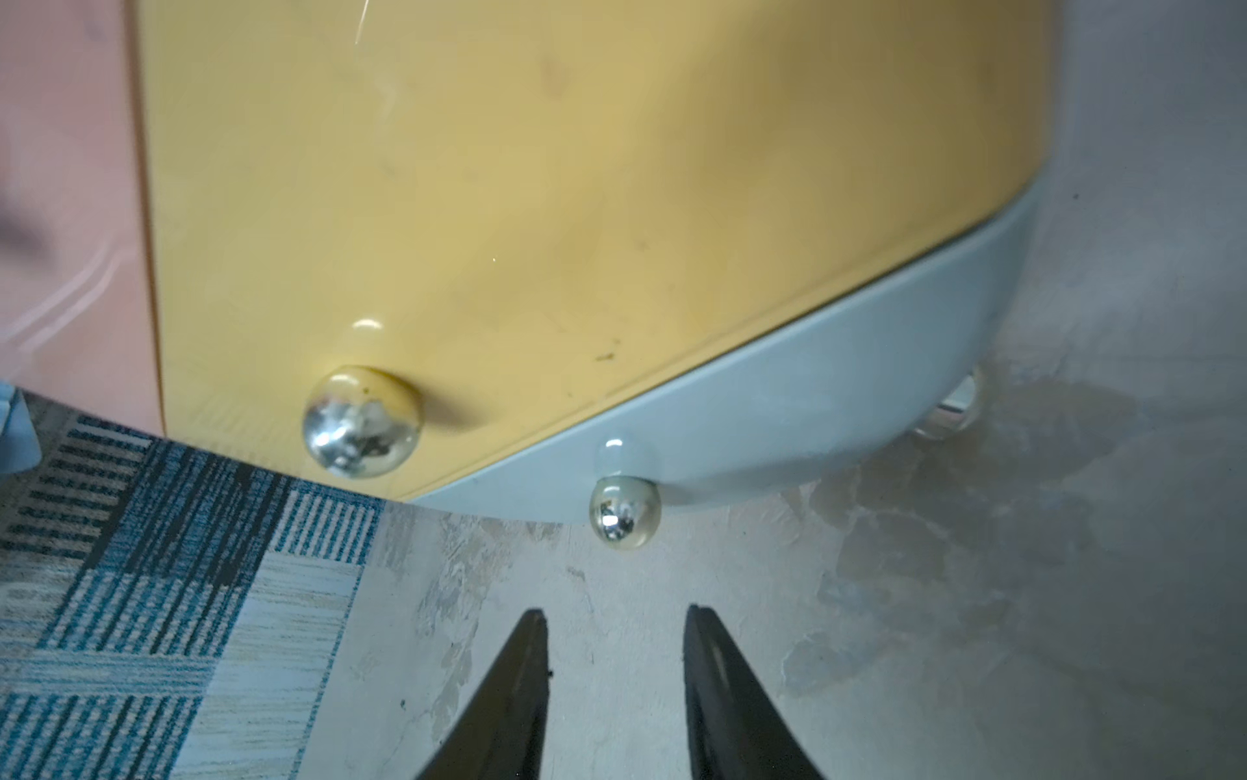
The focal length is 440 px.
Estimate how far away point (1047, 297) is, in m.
0.13
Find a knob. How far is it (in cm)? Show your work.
Position in the image: (374, 399)
Edges: (345, 476), (378, 372)
Apparent size = sqrt((378 - 345)**2 + (476 - 372)**2) = 109 px
Physical size ~ 1.8 cm
Distance from the camera = focal length * physical size / apparent size = 440 * 1.8 / 109 = 7.3 cm
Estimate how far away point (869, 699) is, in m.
0.12
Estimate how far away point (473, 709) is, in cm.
6.6
